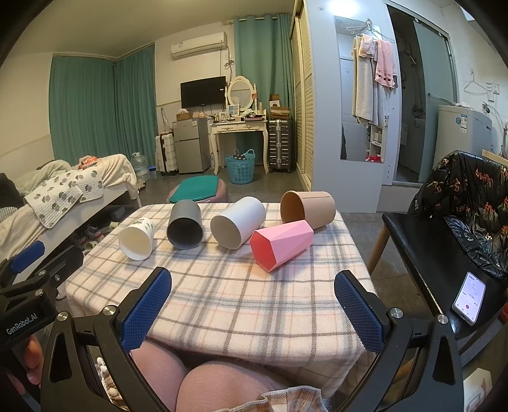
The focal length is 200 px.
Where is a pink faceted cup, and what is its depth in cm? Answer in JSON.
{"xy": [281, 246], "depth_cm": 28.5}
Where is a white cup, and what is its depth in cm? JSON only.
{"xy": [137, 238], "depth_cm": 32.1}
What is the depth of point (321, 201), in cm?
36.6
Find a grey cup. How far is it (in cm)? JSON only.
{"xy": [185, 224], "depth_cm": 41.0}
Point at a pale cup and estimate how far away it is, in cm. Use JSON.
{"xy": [238, 226], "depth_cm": 32.8}
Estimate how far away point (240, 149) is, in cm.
273.0
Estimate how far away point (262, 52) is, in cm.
214.0
